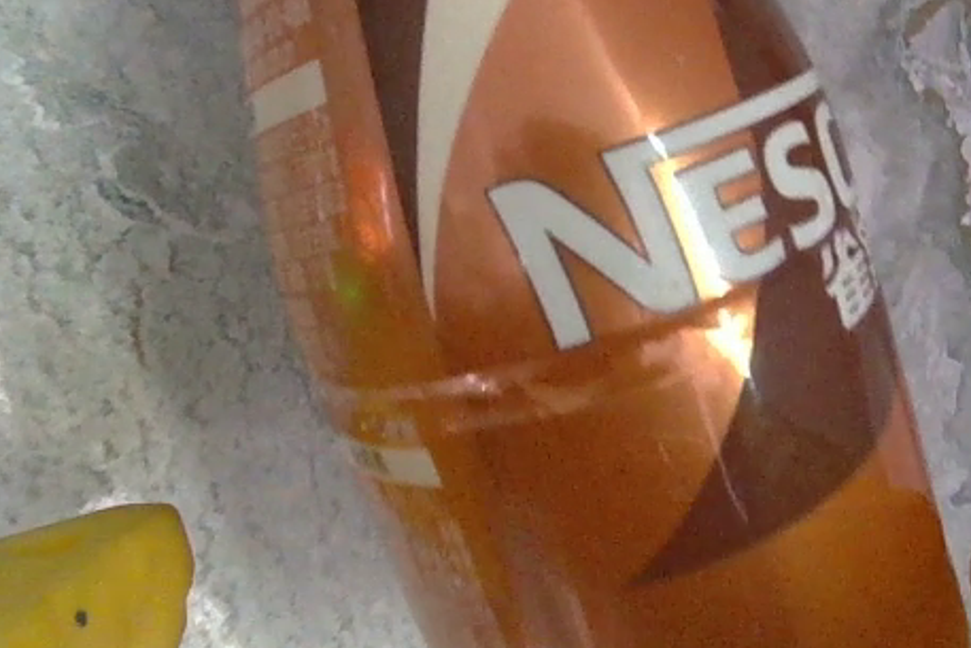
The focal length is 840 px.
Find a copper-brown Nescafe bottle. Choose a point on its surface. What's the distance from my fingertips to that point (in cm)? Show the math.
Where the fingertips would meet: pixel (574, 544), depth ≈ 9.3 cm
Copper-brown Nescafe bottle: pixel (574, 256), depth ≈ 6.0 cm
Forward = object depth - fingertip depth = 6.0 - 9.3 = -3.3 cm
Right of the fingertips ≈ 0.0 cm
Down from the fingertips ≈ -3.3 cm
Total distance = sqrt(forward^2 + right^2 + down^2) = sqrt((-3.3)^2 + 0.0^2 + (-3.3)^2) = 4.7 cm
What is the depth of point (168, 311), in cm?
10.6
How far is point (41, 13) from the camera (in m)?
0.09
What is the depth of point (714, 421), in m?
0.06
